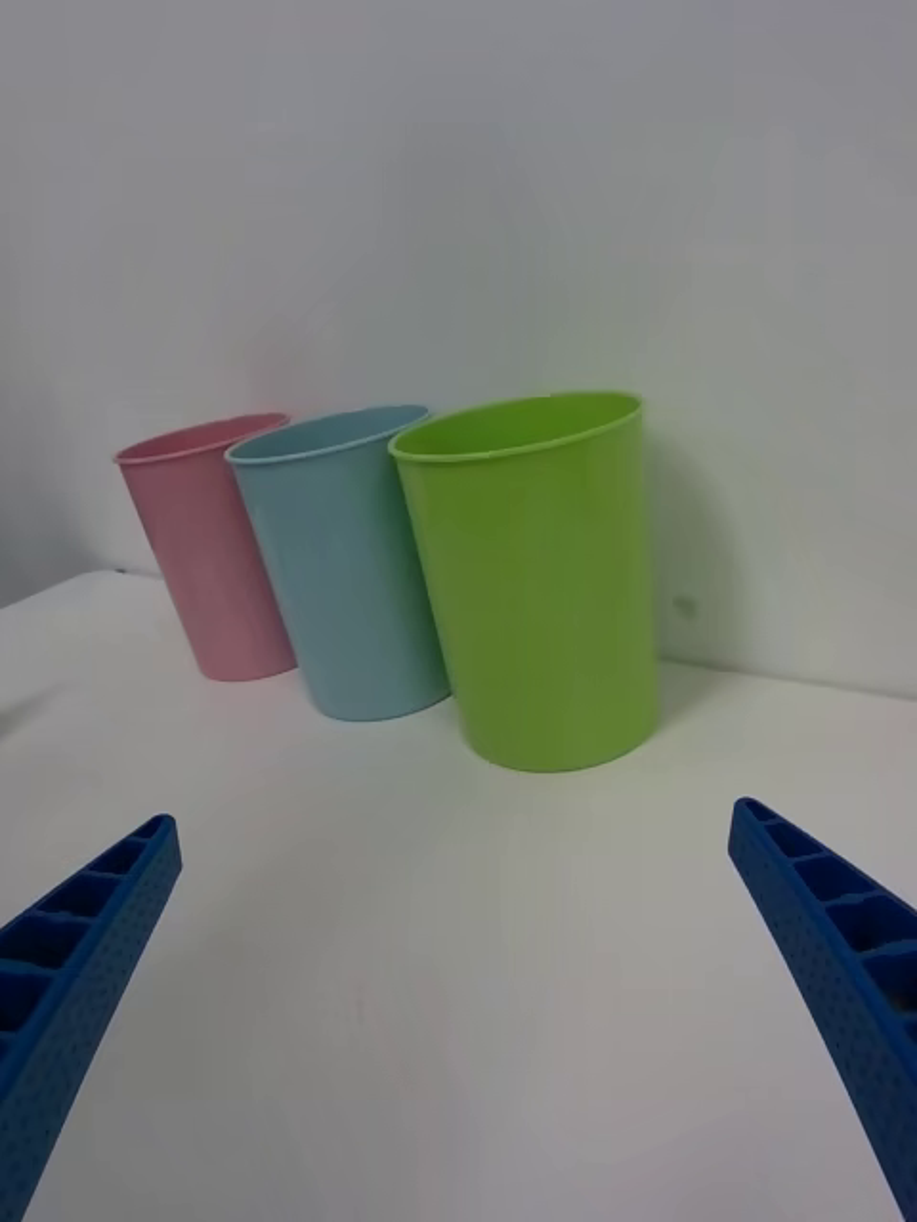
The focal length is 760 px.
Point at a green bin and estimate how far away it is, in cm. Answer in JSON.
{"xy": [545, 583], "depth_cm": 44.7}
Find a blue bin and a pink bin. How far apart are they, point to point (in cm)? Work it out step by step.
Blue bin: pixel (342, 562), depth ≈ 54.7 cm
Pink bin: pixel (201, 554), depth ≈ 66.0 cm
Difference across the image ≈ 14.1 cm
Depth difference = 66.0 - 54.7 = 11.3 cm
Distance = sqrt(difference across the image^2 + depth difference^2) = sqrt(14.1^2 + 11.3^2) = 18.1 cm
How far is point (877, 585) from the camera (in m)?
0.492
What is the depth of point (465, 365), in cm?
60.5
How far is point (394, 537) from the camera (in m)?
0.546
